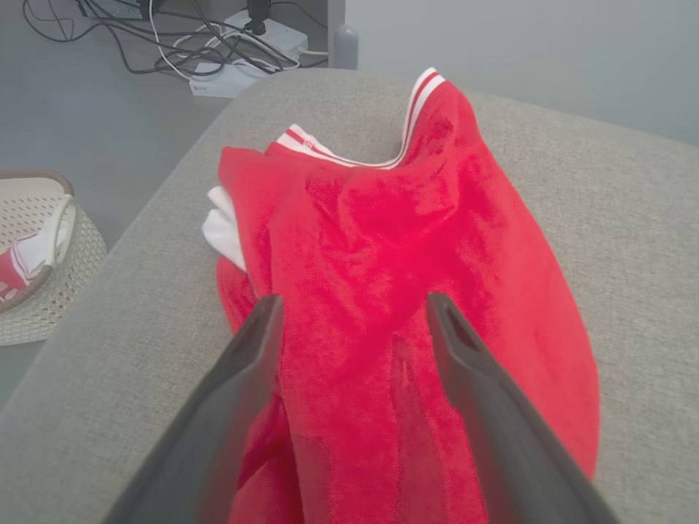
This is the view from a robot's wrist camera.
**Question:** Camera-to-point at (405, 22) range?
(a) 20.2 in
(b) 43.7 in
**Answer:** (a)

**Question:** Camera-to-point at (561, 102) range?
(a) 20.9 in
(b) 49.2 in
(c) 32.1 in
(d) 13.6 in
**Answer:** (a)

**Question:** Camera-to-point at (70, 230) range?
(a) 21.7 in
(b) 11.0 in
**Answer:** (a)

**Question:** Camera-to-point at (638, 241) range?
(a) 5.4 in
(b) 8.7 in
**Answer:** (b)

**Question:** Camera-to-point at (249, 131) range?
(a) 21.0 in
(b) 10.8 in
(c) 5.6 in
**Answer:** (b)

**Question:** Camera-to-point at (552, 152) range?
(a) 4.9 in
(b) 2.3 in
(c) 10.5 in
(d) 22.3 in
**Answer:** (c)

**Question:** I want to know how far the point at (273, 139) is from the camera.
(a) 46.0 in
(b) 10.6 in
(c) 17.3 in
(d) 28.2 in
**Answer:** (b)

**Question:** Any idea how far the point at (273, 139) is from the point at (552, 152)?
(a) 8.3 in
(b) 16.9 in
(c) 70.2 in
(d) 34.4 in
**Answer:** (a)

